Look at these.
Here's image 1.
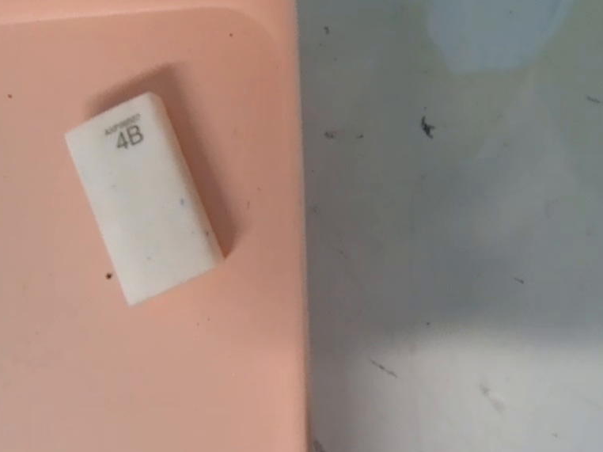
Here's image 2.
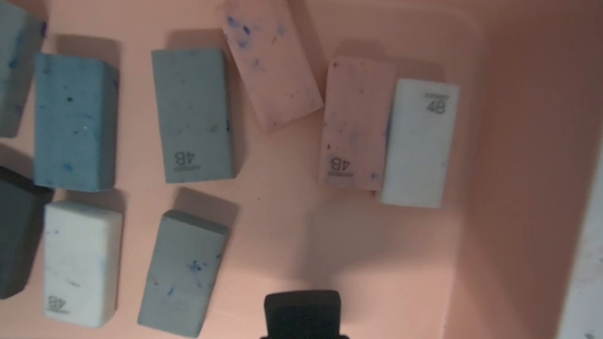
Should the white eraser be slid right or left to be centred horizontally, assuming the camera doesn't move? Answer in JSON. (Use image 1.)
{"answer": "right"}
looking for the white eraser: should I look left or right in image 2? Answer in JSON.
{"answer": "left"}
